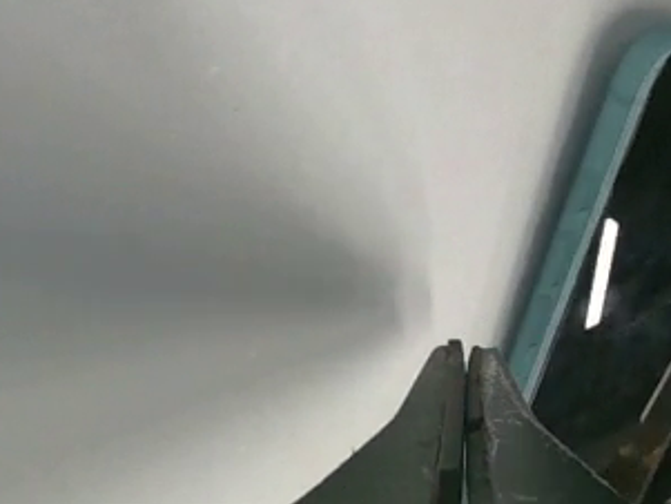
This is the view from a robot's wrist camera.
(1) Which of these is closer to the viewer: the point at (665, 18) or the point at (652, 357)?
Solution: point at (665, 18)
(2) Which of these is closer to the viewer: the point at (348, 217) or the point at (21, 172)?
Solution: point at (21, 172)
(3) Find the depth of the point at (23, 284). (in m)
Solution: 0.116
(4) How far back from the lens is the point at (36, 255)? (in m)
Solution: 0.115
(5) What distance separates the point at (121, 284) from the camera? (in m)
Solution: 0.124
